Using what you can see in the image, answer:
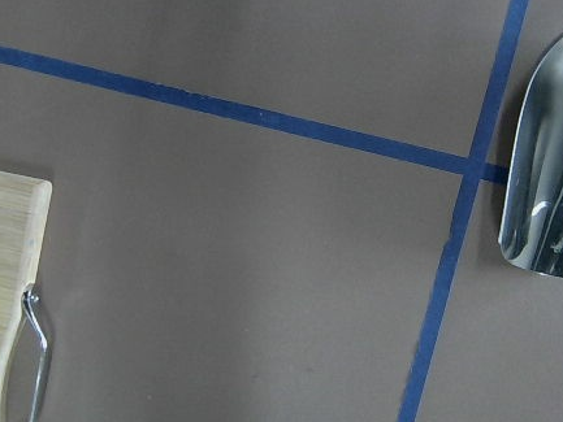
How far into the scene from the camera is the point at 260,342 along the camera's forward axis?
1.194 ft

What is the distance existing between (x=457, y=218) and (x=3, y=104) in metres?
0.275

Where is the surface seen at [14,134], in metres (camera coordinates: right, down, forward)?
(-0.158, -0.046, 0.352)

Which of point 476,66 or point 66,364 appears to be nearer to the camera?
point 476,66

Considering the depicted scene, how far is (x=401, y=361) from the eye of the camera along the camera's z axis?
36.3 centimetres

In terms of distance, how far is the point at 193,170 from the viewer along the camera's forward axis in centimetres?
35.3

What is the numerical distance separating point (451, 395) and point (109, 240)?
222 millimetres

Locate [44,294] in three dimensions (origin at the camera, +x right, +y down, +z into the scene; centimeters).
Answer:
(-14.2, 5.0, 36.3)

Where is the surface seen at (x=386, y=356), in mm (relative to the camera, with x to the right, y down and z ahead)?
(62, 86, 363)

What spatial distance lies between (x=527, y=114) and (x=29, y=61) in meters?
0.287

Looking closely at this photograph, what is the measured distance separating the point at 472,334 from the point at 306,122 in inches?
6.22

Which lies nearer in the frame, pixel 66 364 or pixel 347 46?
pixel 347 46

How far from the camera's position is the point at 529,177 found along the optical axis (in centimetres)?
33.5

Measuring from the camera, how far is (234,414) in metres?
0.369

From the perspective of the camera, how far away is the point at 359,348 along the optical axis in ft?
1.190

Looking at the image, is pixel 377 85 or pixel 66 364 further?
pixel 66 364

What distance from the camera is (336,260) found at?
0.357 metres

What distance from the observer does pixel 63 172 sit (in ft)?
1.162

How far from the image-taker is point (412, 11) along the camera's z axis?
1.110ft

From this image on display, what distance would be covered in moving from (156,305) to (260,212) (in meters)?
0.084

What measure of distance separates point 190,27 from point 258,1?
4.2 cm
